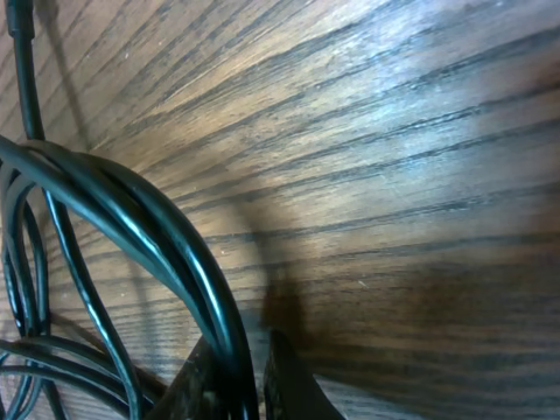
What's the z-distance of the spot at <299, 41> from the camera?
Close to 73 mm.
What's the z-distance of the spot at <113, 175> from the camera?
Close to 74 mm.
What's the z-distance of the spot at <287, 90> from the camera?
Close to 77 mm.
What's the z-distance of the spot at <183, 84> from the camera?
Close to 90 mm.
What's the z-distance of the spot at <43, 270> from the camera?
Close to 149 mm.
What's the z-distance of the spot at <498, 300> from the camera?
Close to 69 mm.
